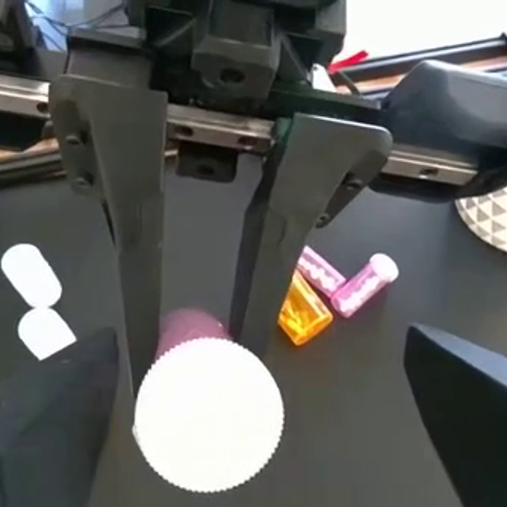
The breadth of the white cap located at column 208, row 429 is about 0.029 metres.
